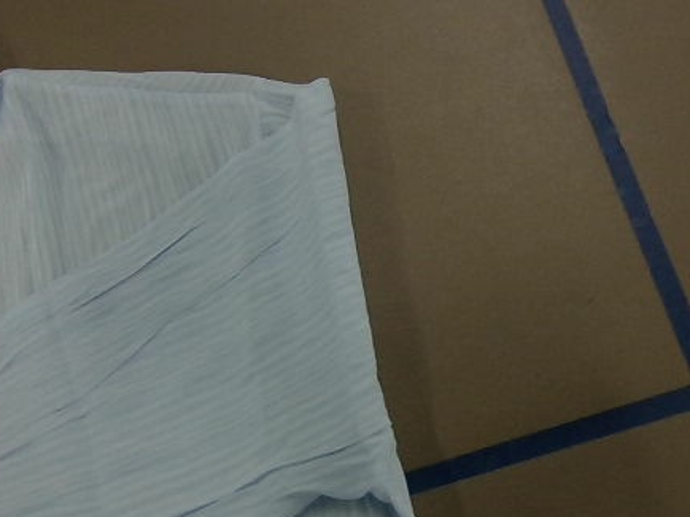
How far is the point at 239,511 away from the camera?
32.0 cm

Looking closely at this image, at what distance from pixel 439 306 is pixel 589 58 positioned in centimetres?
14.1

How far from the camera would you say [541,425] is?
30.8 centimetres

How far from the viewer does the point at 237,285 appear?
35.3cm

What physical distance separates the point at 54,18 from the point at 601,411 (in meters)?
0.36

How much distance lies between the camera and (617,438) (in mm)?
300

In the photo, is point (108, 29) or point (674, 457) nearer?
point (674, 457)

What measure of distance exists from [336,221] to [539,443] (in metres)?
0.13

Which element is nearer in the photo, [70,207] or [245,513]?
[245,513]

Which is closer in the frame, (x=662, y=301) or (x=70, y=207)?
(x=662, y=301)

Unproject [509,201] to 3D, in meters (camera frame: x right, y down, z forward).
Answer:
(0.077, -0.027, 0.339)

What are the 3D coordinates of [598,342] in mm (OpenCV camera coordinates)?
(110, 37, 312)

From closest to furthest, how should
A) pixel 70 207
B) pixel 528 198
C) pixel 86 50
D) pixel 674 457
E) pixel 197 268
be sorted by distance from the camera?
pixel 674 457 < pixel 528 198 < pixel 197 268 < pixel 70 207 < pixel 86 50

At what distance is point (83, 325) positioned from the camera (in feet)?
1.21

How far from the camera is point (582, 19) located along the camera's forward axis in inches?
14.06

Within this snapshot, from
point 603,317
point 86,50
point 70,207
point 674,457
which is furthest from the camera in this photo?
point 86,50

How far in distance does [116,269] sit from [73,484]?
104 mm

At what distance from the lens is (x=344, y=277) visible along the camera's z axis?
33.0 centimetres

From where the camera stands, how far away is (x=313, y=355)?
0.33 meters

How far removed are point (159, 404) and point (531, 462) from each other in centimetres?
17.1

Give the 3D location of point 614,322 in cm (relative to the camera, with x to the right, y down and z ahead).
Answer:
(11.7, 2.8, 31.3)

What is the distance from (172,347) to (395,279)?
111 mm

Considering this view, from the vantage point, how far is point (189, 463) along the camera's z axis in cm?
33.4
